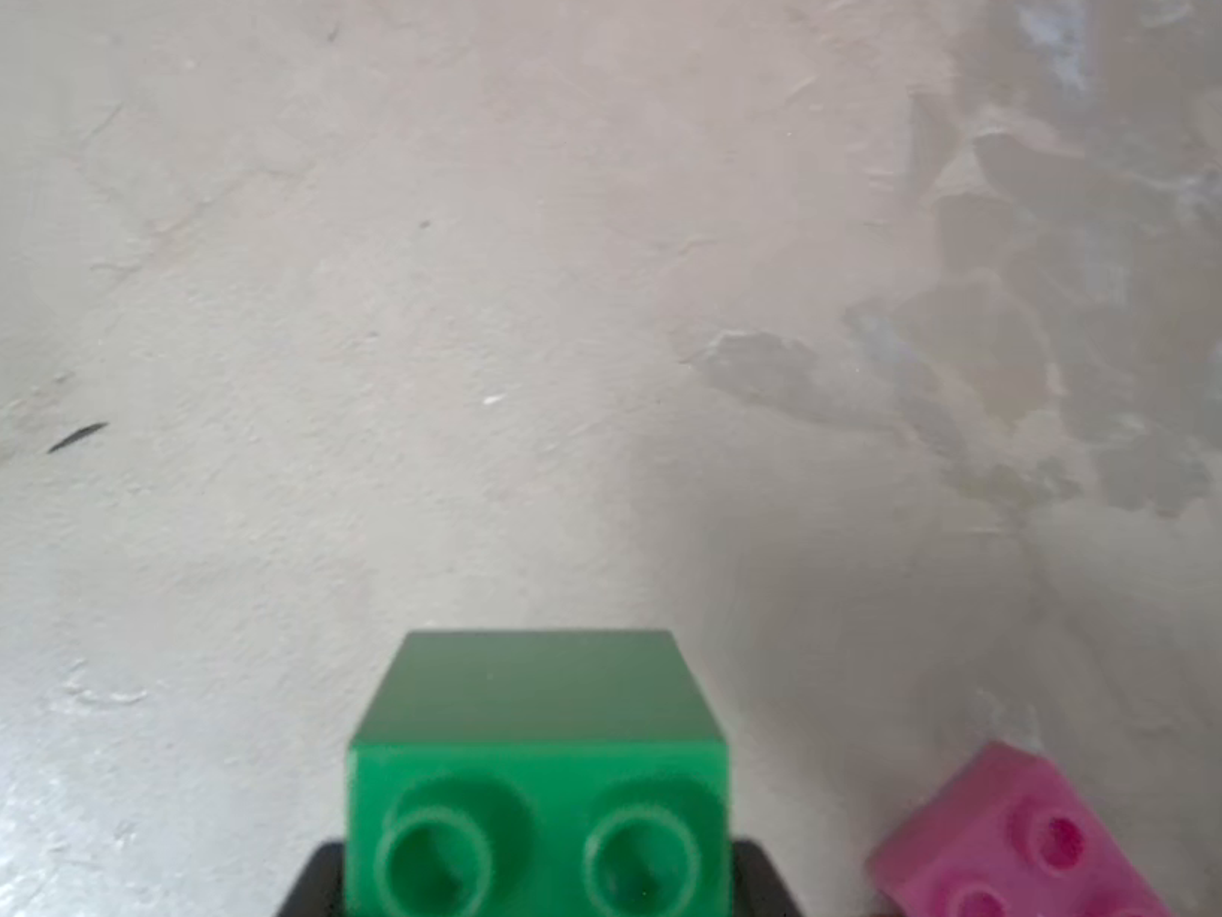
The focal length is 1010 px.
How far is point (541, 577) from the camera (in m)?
0.188
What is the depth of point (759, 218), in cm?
20.2
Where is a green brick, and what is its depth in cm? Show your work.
Position in the image: (534, 751)
Opposite edges: (347, 894), (728, 894)
Span in the image = 728 - 347 = 381 px
Actual span ≈ 3.2 cm
Depth = focal length · actual span / span in the image = 1010 · 3.2 / 381 = 8.5 cm
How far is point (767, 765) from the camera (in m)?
0.181
